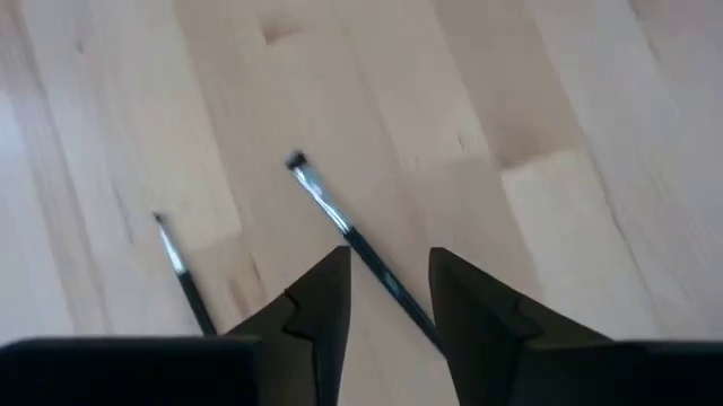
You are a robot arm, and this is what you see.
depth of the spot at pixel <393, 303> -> 19.4 centimetres.
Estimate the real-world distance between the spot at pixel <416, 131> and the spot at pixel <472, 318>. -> 13.7 centimetres.
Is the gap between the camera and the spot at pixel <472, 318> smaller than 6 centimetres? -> No.
